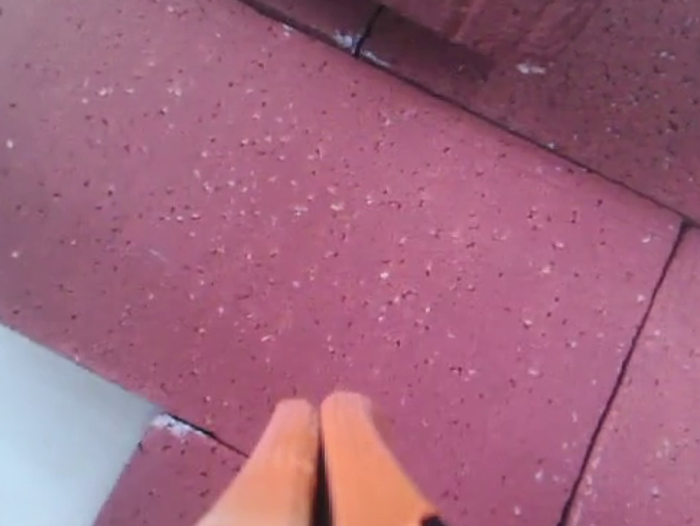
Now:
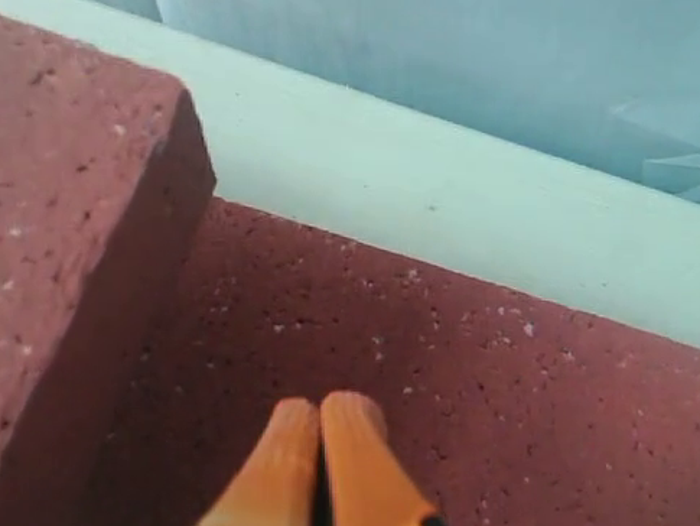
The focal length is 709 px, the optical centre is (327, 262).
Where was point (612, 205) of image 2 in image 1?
out of view
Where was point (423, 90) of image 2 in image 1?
out of view
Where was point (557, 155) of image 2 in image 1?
out of view
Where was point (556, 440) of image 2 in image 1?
out of view
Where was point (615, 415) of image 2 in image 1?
out of view
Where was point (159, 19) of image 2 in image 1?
out of view
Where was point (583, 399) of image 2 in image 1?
out of view
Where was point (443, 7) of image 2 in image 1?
out of view
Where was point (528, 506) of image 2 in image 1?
out of view
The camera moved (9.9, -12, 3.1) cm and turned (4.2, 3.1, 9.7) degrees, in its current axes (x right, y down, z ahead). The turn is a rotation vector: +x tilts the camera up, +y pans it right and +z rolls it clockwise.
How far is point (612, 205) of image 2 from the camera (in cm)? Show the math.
In image 1: out of view, so can't triangulate
Estimated depth ≈ 28.2 cm
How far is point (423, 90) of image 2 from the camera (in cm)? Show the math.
In image 1: out of view, so can't triangulate
Estimated depth ≈ 30.0 cm
